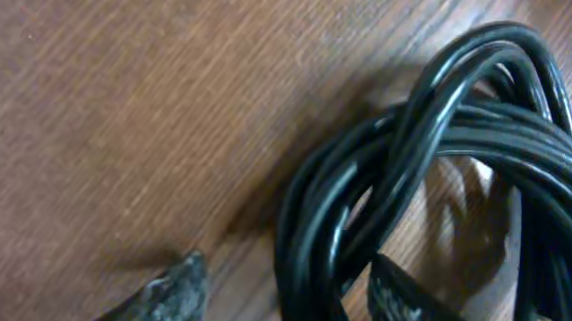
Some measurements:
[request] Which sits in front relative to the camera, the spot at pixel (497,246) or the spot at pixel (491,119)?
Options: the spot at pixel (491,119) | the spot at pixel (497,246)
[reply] the spot at pixel (491,119)
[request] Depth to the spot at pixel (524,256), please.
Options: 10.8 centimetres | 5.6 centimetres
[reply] 10.8 centimetres
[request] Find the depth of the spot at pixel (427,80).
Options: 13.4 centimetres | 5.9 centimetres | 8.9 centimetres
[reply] 8.9 centimetres
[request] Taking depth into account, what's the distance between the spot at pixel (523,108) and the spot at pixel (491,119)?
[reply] 1.5 centimetres
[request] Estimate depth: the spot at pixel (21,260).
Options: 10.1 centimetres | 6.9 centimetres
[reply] 10.1 centimetres
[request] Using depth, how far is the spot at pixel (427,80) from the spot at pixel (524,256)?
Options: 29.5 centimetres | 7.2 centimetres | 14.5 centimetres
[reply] 7.2 centimetres
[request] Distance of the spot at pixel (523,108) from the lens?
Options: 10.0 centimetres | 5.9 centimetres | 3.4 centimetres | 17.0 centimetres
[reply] 10.0 centimetres
